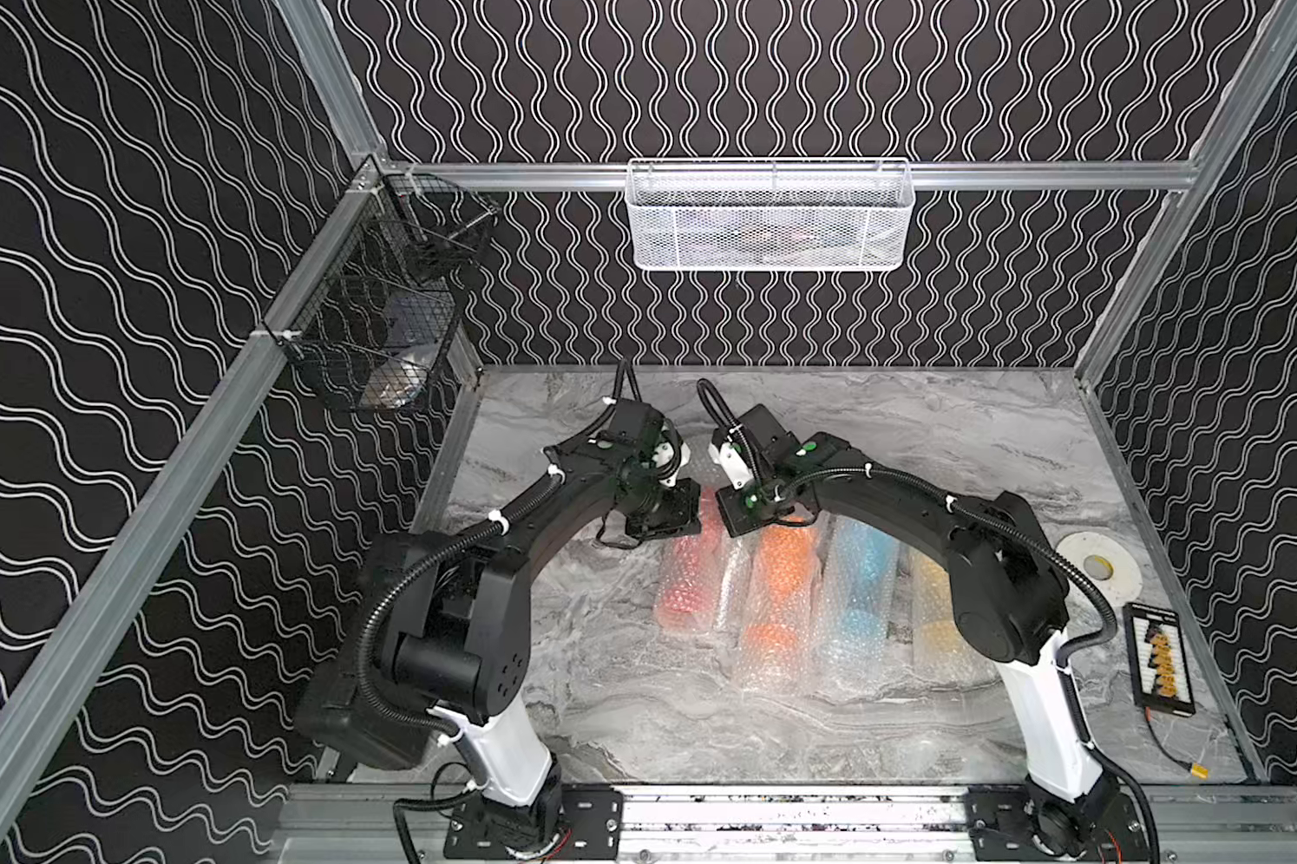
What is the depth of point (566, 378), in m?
1.22
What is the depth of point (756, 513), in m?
0.83
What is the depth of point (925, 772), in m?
0.80
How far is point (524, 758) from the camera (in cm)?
62.1
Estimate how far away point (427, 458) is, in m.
1.13
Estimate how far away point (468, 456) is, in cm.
110.6
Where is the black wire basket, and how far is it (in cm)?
(370, 318), 95.4 cm
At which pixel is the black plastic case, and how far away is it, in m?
(360, 713), 0.667 m
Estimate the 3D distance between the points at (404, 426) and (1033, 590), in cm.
94.7
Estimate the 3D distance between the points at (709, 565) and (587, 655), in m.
0.21
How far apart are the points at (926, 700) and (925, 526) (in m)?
0.38
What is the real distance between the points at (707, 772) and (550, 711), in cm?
21.9
